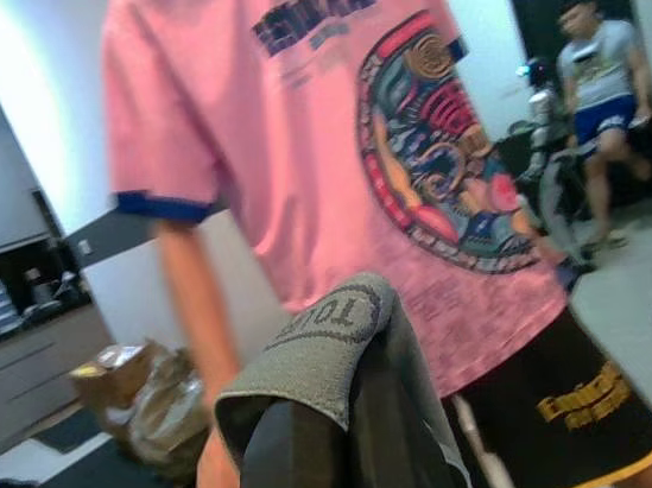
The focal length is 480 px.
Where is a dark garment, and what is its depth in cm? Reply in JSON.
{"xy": [568, 424], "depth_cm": 59.6}
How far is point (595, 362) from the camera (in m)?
0.581
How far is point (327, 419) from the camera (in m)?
0.072
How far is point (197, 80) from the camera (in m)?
0.551
